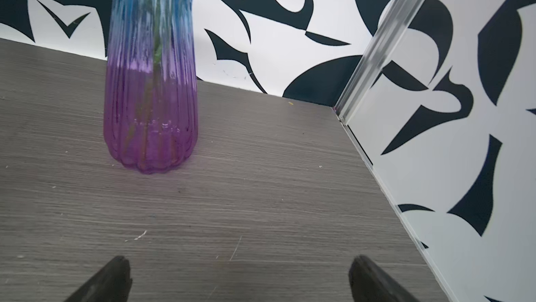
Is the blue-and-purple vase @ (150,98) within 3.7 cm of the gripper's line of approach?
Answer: no
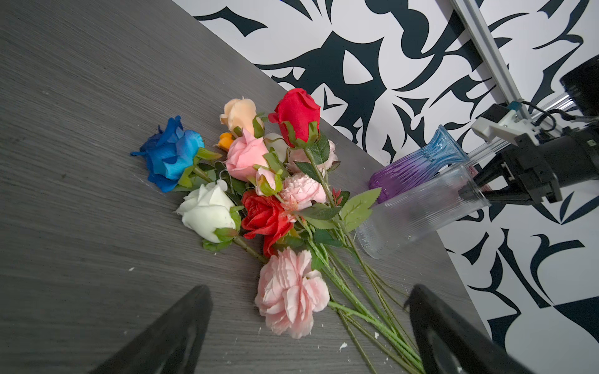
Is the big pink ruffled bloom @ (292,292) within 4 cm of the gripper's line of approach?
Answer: no
